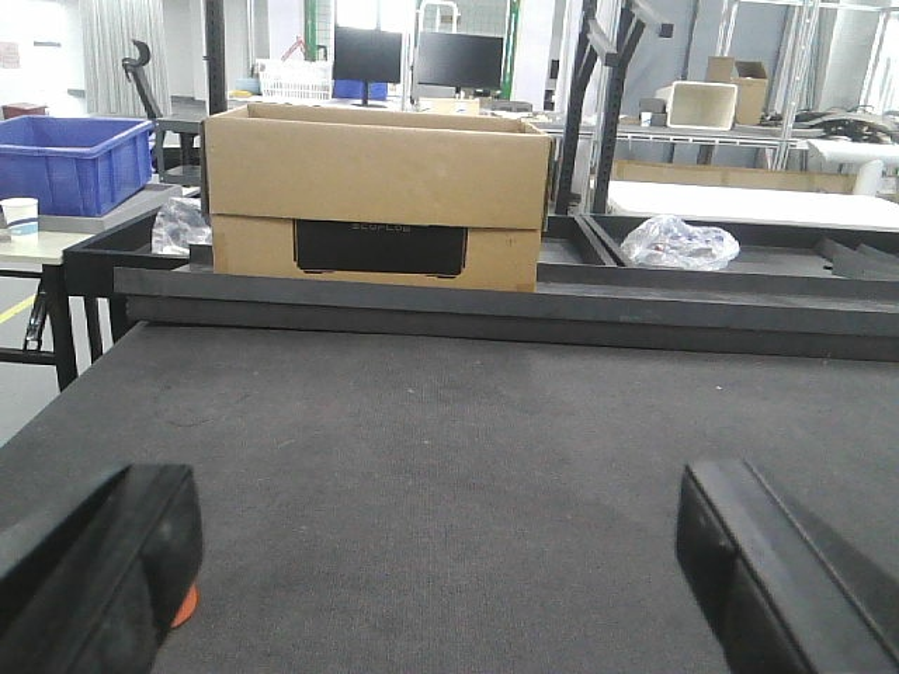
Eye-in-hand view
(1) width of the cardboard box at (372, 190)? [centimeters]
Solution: The cardboard box at (372, 190): about 46 cm.
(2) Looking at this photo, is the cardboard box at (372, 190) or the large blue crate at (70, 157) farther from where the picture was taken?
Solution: The large blue crate.
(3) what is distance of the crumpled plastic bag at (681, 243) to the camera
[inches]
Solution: Estimated at 70 in.
